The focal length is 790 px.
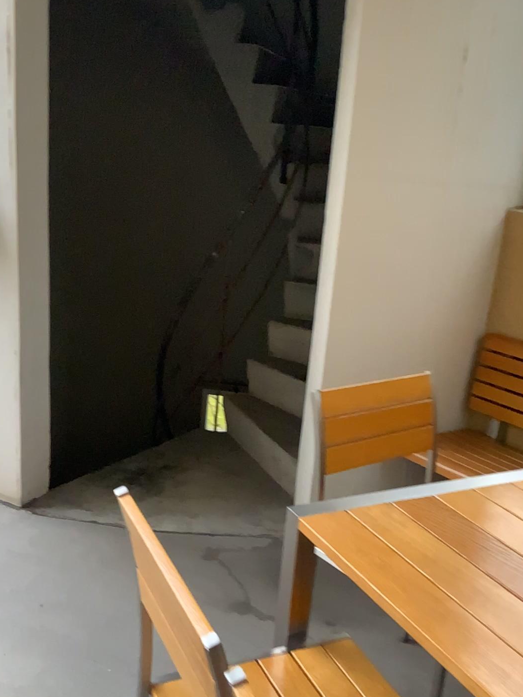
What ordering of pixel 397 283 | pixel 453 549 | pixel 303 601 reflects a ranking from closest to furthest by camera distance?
pixel 453 549
pixel 303 601
pixel 397 283

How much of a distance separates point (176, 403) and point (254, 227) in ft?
3.26

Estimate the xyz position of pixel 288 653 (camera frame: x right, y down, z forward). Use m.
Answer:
(0.06, 0.62, 1.61)

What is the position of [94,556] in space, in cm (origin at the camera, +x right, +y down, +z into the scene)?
(-57, 71, 270)

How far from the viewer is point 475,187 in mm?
2915

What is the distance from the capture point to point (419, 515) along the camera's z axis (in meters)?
1.62

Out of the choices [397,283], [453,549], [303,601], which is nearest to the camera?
[453,549]

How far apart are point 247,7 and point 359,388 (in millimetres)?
2679

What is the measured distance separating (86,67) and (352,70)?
281cm

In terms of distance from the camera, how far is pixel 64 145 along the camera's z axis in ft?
15.4

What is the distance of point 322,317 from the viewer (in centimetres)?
274

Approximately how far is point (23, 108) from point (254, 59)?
1.77 m

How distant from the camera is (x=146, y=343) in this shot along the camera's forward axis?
154 inches

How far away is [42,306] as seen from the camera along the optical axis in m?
2.90

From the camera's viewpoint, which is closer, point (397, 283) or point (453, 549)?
point (453, 549)

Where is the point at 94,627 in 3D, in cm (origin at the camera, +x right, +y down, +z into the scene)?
(-49, 82, 232)

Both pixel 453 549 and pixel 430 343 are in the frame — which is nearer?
pixel 453 549

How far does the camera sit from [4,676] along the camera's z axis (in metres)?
2.09

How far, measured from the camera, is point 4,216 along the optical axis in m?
2.75

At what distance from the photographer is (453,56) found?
268cm

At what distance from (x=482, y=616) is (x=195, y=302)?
2.84 m

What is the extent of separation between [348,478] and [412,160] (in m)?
1.13
